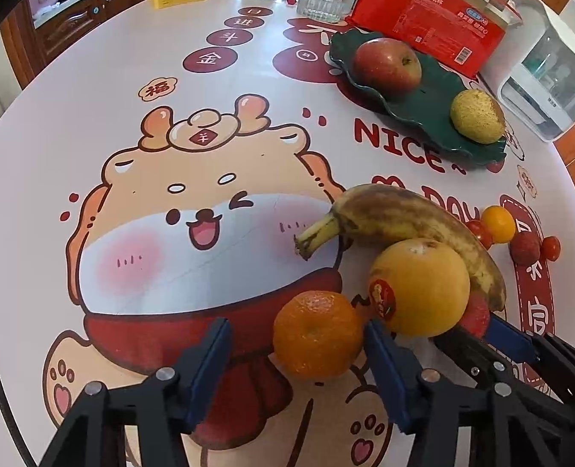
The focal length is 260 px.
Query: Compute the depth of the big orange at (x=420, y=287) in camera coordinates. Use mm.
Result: around 105 mm
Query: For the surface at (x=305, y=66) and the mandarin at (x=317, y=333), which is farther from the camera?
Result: the surface at (x=305, y=66)
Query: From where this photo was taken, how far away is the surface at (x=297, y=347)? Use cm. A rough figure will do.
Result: around 10 cm
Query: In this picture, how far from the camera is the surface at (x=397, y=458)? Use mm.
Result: around 102 mm
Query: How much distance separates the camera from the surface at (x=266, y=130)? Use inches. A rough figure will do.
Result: around 7 in
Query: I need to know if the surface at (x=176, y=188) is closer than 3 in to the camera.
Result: no
